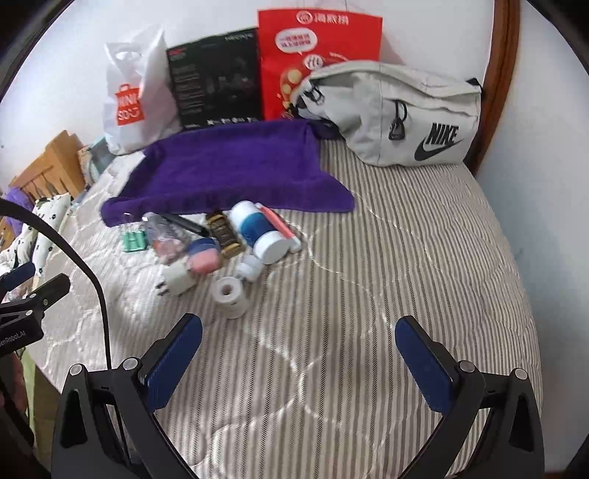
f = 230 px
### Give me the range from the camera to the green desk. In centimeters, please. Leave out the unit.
not visible

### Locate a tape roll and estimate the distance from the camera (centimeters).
[230, 294], 19.3 centimetres

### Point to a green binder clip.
[134, 241]

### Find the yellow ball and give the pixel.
can't see any yellow ball

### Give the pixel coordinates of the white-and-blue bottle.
[259, 232]

